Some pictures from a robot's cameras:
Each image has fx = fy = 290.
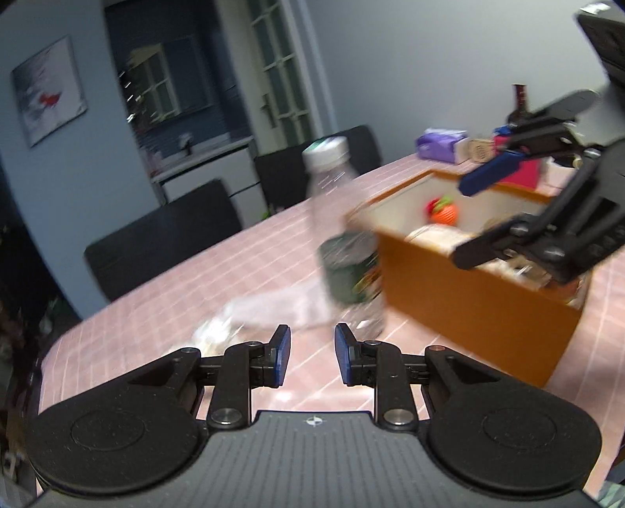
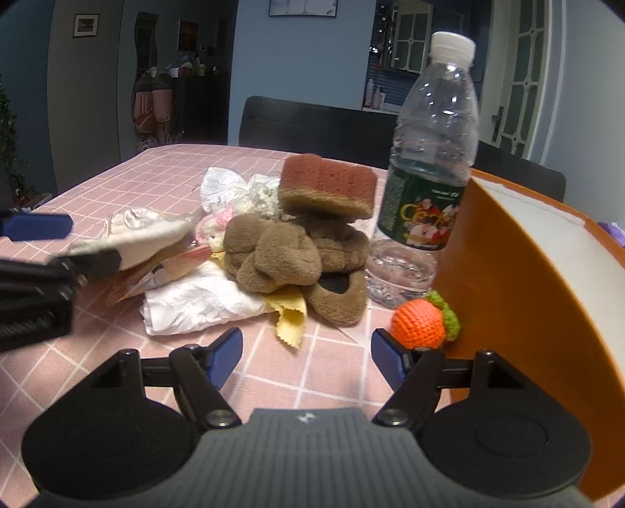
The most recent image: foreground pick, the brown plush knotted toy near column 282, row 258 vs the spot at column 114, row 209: The brown plush knotted toy near column 282, row 258
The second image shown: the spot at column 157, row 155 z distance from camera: 58 centimetres
